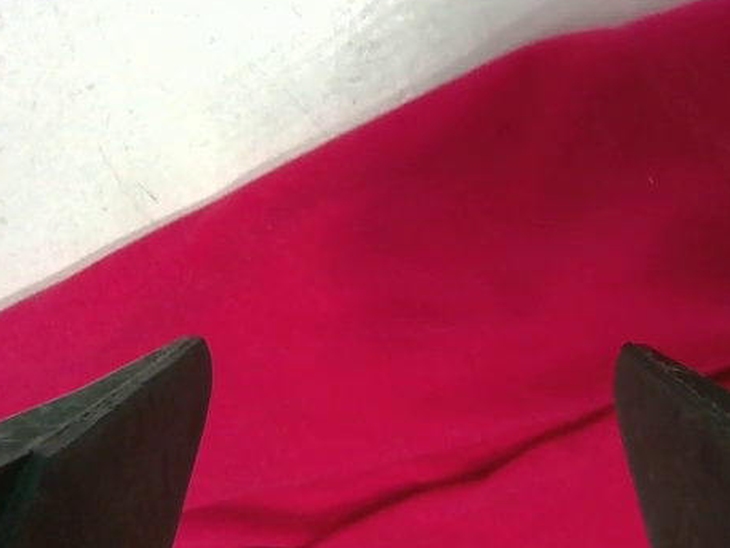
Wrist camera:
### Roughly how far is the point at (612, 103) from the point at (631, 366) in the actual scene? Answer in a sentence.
The straight-line distance between the point at (612, 103) and the point at (631, 366) is 2.1 inches.

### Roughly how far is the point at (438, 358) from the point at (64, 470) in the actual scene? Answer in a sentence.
The straight-line distance between the point at (438, 358) and the point at (64, 470) is 4.5 inches.

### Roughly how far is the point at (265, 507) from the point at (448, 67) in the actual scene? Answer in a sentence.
The straight-line distance between the point at (265, 507) and the point at (448, 67) is 6.6 inches.

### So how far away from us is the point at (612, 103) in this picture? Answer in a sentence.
The point at (612, 103) lies at roughly 5.5 inches from the camera.

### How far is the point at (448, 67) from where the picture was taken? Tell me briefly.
The camera depth at the point at (448, 67) is 6.0 inches.

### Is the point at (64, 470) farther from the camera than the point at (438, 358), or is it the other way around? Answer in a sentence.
Comparing the point at (438, 358) and the point at (64, 470), the more distant object is the point at (438, 358).

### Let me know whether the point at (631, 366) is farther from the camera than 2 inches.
yes

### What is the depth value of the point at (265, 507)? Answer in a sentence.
The camera is separated from the point at (265, 507) by 9.7 inches.

